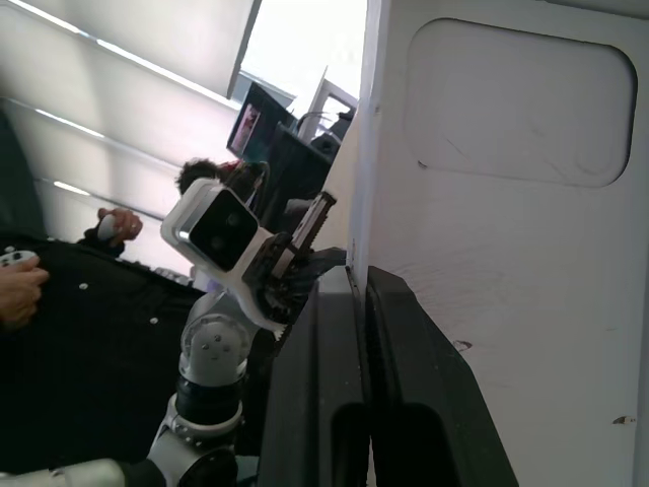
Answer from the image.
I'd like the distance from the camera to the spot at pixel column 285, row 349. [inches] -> The camera is 2.7 inches from the spot at pixel column 285, row 349.
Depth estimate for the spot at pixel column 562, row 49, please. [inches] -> 5.0 inches, roughly.
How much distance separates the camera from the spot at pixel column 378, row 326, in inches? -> Roughly 2.8 inches.
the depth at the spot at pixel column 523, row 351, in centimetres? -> Roughly 12.1 centimetres.
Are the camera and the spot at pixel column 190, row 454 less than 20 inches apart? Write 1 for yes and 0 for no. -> 1
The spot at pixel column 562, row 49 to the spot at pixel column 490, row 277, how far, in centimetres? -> ~7.7 centimetres
